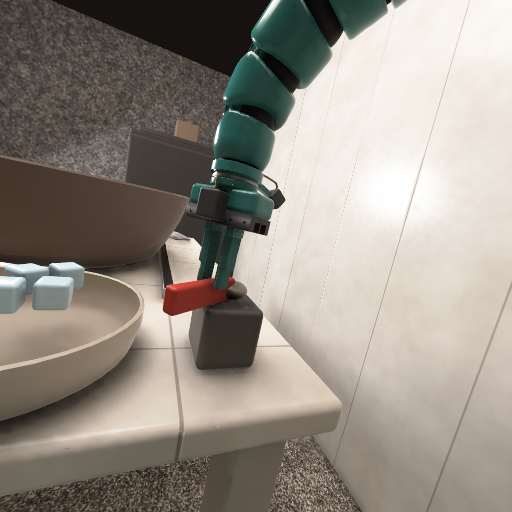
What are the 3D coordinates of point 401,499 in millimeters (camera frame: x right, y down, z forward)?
(459, 769, 791)

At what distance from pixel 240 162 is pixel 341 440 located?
47.24 inches

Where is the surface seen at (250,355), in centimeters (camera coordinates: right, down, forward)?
(-0.8, 14.9, 37.5)

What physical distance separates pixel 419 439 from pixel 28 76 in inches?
135.44

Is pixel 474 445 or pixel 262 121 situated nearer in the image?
pixel 262 121

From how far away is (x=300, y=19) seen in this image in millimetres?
250

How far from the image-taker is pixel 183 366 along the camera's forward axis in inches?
14.10

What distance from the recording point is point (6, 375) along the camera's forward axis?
20.2cm

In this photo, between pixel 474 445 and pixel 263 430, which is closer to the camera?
pixel 263 430

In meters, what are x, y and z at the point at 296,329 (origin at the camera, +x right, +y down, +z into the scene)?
(0.231, 0.418, 1.426)

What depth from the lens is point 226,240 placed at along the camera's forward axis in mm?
327

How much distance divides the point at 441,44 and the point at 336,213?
2.233 ft

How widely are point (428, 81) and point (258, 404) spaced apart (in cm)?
115.1

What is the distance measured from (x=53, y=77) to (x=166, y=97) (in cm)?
91.8

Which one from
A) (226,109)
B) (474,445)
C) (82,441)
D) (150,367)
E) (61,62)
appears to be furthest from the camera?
(61,62)

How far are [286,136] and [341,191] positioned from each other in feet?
2.820

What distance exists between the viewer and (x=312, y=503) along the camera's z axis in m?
0.909

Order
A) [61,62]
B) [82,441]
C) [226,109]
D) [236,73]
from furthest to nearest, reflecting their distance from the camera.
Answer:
[61,62] → [226,109] → [236,73] → [82,441]

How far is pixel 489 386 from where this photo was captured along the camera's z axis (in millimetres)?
631

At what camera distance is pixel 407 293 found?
856 mm

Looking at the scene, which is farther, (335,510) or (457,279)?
(335,510)

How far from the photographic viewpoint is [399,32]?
3.354ft

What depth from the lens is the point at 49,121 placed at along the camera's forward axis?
221.1cm
